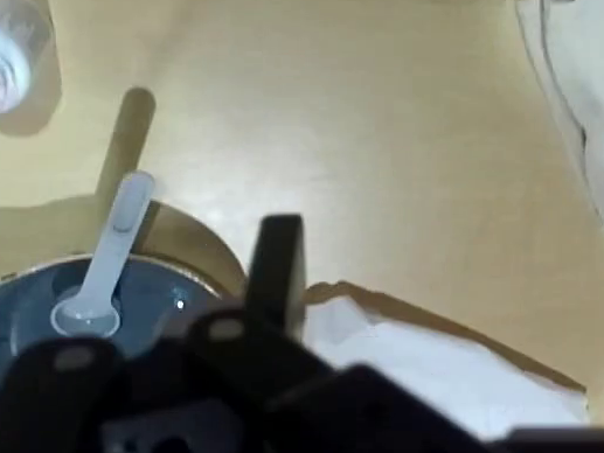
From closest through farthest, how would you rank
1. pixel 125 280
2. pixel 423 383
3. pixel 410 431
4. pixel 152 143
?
pixel 410 431
pixel 152 143
pixel 125 280
pixel 423 383

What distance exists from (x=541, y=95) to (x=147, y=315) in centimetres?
30.1

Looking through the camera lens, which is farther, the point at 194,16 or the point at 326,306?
the point at 326,306

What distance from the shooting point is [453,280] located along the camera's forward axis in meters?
0.61

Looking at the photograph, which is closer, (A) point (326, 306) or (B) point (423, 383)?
(A) point (326, 306)

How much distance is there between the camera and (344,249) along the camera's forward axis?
589 mm

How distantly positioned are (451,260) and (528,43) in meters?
0.17

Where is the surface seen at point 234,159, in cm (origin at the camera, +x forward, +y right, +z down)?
(54.9, -4.2, -4.3)

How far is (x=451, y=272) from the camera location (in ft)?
1.98

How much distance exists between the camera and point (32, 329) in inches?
23.36

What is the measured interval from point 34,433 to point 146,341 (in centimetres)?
51.7

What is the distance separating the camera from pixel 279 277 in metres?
0.13

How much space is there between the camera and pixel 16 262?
578 mm

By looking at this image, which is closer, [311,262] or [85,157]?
[85,157]

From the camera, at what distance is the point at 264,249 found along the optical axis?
142 mm

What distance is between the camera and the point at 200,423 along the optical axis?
0.12m

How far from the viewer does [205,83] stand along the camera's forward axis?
52.1 cm

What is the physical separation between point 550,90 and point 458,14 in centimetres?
8.2

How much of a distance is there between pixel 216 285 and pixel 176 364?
48.2 centimetres

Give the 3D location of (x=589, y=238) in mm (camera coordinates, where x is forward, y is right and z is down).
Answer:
(597, 205, 9)

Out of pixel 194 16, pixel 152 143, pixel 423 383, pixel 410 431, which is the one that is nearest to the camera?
pixel 410 431

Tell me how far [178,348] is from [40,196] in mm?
462

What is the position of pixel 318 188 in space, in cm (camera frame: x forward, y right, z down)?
(56.3, 1.1, -2.5)
